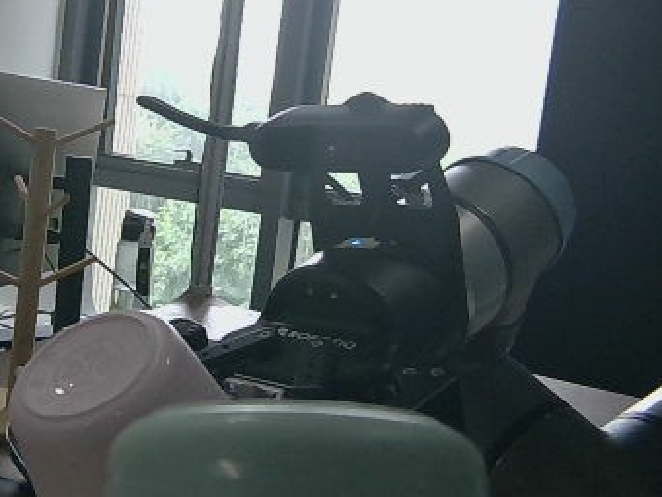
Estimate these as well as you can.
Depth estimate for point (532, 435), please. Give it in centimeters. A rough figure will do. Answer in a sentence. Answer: In this image, the depth of point (532, 435) is roughly 50 cm.
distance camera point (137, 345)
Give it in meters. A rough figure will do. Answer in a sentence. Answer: From the viewpoint of this photo, point (137, 345) is 0.28 m away.
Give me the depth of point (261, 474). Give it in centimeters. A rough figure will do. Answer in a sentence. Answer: The camera sees point (261, 474) at a depth of 11 cm.
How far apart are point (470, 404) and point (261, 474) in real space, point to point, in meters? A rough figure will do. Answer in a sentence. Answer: distance from point (470, 404) to point (261, 474) is roughly 0.41 m
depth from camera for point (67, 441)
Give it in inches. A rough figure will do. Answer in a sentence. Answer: In camera coordinates, point (67, 441) has a depth of 11 in.
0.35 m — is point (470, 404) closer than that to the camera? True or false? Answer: False.
